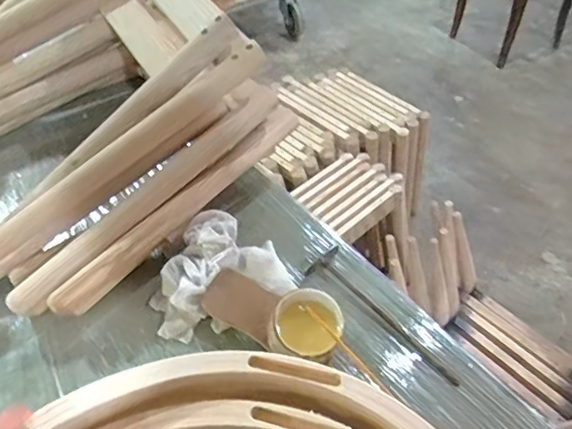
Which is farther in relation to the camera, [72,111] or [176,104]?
[72,111]

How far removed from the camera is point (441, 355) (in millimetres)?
597

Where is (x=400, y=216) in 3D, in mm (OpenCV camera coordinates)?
(323, 5, 1420)

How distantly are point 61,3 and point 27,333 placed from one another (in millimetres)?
541

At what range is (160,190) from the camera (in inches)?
27.28

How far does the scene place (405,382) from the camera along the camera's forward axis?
57.7cm

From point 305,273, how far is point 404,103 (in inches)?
40.52

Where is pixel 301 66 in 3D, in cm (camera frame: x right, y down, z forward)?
(7.9, -72.6, 249.1)

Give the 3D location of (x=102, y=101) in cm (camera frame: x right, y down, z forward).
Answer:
(-33.8, -21.0, 95.7)

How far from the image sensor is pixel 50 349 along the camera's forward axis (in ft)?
2.021

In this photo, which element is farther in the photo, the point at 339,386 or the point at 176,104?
the point at 176,104

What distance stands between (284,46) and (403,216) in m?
1.567

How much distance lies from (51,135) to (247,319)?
55.5 centimetres

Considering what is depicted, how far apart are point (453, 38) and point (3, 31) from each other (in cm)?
234.8

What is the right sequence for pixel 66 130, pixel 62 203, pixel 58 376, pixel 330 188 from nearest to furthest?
pixel 58 376, pixel 62 203, pixel 66 130, pixel 330 188

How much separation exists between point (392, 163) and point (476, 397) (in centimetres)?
107.1

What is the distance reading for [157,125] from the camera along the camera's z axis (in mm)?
676

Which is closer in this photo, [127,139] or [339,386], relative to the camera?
[339,386]

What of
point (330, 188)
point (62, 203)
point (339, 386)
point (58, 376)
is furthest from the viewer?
point (330, 188)

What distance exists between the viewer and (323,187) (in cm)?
141.4

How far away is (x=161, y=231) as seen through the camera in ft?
2.236

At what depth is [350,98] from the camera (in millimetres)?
1585

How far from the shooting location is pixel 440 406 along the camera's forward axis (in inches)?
21.97
